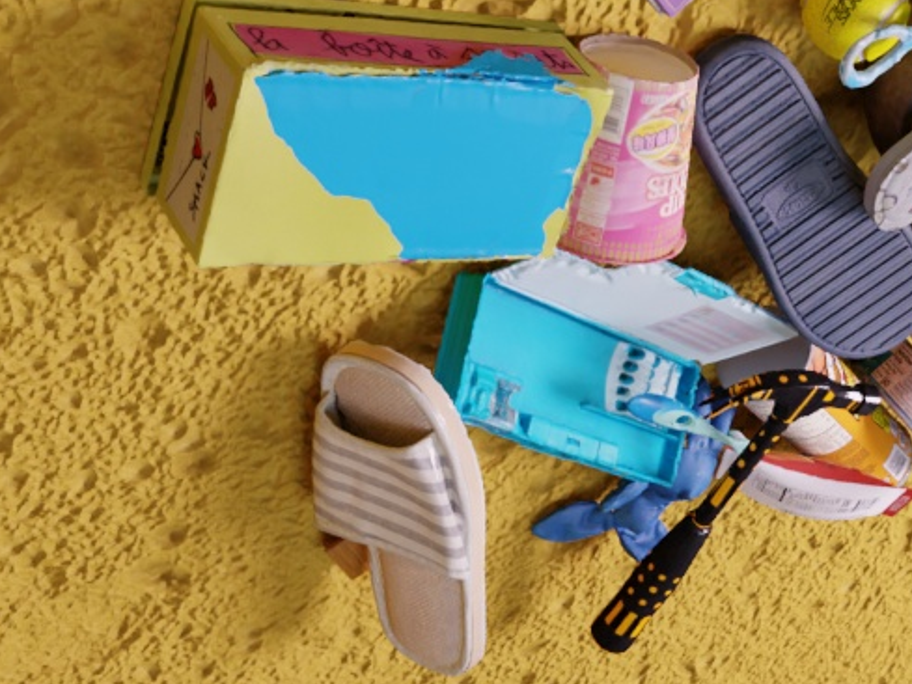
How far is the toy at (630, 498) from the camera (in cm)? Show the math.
Edge pixels: (675, 398), (564, 542)
Actual size across the line of sight ≈ 13.5 cm
Size in pixels = √((675 − 564)² + (542 − 398)²) = 182 px
Focal length ≈ 1710 px
Depth = focal length × actual size ÷ size in pixels = 1710 × 13.5 ÷ 182 = 126.8 cm
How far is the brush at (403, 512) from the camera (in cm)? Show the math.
Edge pixels: (316, 494), (480, 554)
Actual size across the line of sight ≈ 11.8 cm
Size in pixels = √((480 − 316)² + (554 − 494)²) = 175 px
Depth = focal length × actual size ÷ size in pixels = 1710 × 11.8 ÷ 175 = 115.3 cm
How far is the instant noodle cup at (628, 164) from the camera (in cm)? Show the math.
Edge pixels: (643, 37), (619, 267)
Actual size across the line of sight ≈ 13.4 cm
Size in pixels = √((643 − 619)² + (267 − 37)²) = 231 px
Depth = focal length × actual size ÷ size in pixels = 1710 × 13.4 ÷ 231 = 99.2 cm
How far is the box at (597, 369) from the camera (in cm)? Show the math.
Edge pixels: (437, 376), (792, 335)
Actual size across the line of sight ≈ 23.2 cm
Size in pixels = √((792 − 437)² + (376 − 335)²) = 357 px
Depth = focal length × actual size ÷ size in pixels = 1710 × 23.2 ÷ 357 = 111.1 cm
